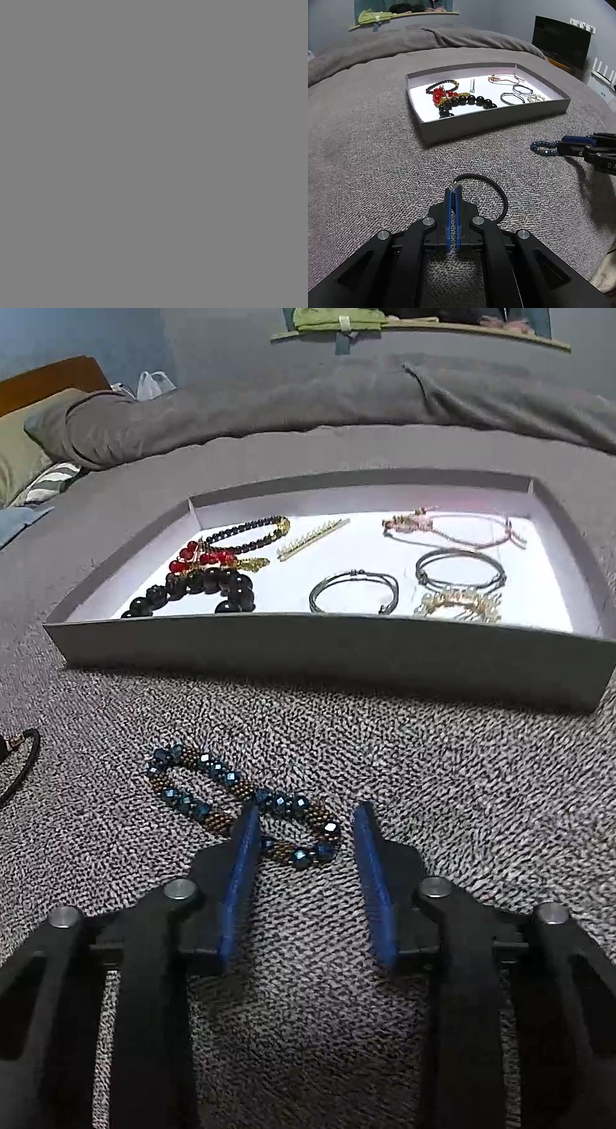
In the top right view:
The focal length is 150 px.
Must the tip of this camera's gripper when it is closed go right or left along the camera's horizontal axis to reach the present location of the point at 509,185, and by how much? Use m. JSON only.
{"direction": "right", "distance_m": 0.054}

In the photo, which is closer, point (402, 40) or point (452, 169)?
point (452, 169)

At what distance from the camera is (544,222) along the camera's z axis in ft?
0.358

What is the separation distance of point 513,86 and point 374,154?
0.296m

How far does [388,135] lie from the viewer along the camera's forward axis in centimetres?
18.2

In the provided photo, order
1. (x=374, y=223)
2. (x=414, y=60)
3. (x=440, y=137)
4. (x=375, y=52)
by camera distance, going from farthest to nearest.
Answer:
(x=375, y=52) > (x=414, y=60) > (x=440, y=137) > (x=374, y=223)

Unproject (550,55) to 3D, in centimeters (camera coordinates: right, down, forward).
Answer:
(97.9, -107.4, 109.7)

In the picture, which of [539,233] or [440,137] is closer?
[539,233]

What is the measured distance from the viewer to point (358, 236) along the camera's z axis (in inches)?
3.42

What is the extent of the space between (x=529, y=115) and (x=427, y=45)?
0.642 meters

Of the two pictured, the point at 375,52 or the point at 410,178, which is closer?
the point at 410,178

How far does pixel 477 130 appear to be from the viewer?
0.592 ft

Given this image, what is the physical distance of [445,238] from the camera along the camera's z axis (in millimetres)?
69

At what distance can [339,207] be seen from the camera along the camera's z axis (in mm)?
101

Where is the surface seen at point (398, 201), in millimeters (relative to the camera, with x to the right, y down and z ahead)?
(-57, 43, 118)

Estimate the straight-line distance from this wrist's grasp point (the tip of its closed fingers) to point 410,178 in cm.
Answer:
4.6

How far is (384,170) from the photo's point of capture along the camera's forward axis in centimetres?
14.3

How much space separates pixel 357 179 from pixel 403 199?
0.209 feet

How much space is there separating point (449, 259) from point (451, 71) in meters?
0.328

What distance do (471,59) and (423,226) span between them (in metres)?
0.536

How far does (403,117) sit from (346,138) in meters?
0.099

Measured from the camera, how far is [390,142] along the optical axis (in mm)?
173

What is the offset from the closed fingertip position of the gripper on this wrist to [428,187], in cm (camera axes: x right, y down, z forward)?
(-2.3, -0.6, 0.1)

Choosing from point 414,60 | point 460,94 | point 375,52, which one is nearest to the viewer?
point 460,94

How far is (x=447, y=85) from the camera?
0.279 meters

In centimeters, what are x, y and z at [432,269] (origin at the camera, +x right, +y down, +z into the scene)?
(-2.0, 8.4, 8.0)

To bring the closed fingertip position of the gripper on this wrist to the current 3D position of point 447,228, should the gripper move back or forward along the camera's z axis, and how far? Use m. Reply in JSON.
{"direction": "back", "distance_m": 0.054}
